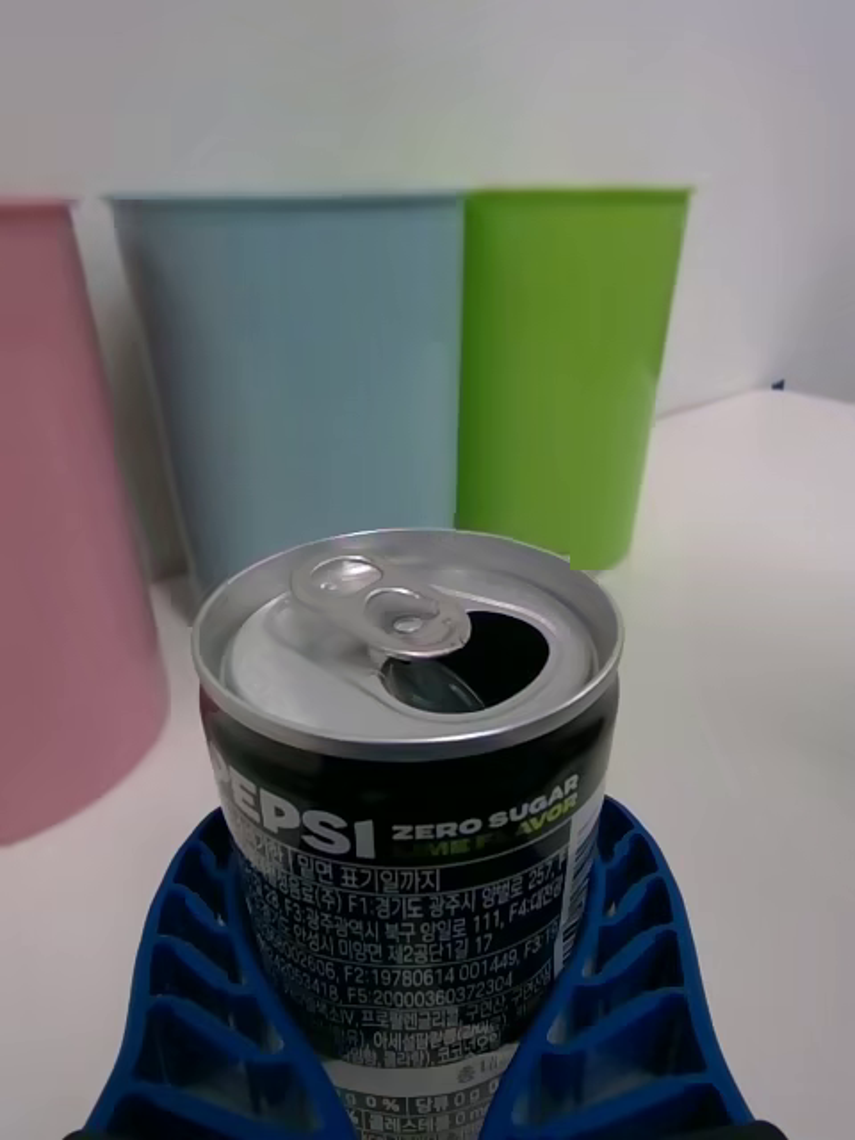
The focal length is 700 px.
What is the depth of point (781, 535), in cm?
50.0
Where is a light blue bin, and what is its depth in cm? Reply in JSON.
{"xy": [285, 369], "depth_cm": 28.3}
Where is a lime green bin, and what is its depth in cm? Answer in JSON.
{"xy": [565, 326], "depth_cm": 36.9}
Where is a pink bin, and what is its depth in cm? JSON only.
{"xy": [81, 674], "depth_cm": 26.9}
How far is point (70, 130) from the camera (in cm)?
33.0
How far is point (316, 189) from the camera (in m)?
0.412
